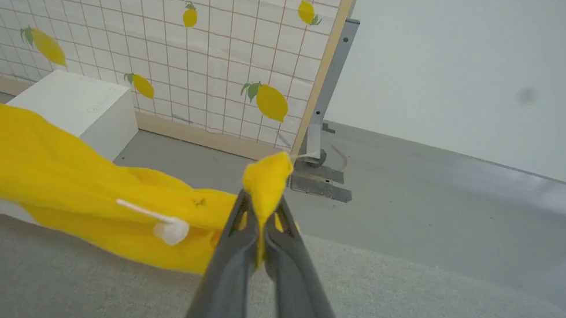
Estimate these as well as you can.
**Check if the spot at pixel (181, 33) is closer to camera than the plain pale wall located at (487, 47). (yes/no)**
Yes

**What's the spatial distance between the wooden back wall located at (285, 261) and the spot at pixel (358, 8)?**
I can't tell, because I don't see any wooden back wall.

**Is it the spot at pixel (370, 200) or the white box that's closer to the camera?**
The white box

**Point to a lemon-print grid panel, then give the depth in inches.**
(140, 18), 23.5 inches

